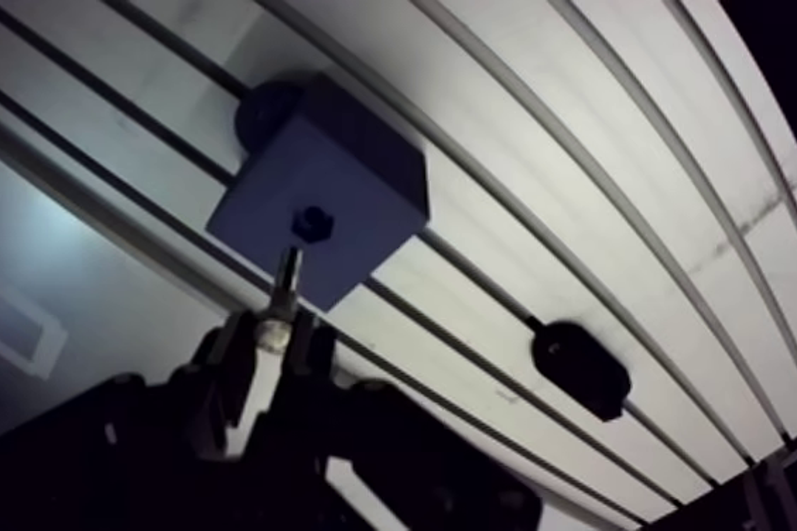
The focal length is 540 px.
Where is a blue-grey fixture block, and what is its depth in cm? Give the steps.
Location: (338, 164)
Edge pixels: (259, 148), (399, 246)
Span in the image = √((399 − 259)² + (246 − 148)²) = 171 px
Actual span ≈ 7.6 cm
Depth = focal length × actual span / span in the image = 540 × 7.6 / 171 = 24.0 cm
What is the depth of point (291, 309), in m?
0.182
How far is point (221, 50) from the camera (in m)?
0.260
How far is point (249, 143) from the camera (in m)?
0.278
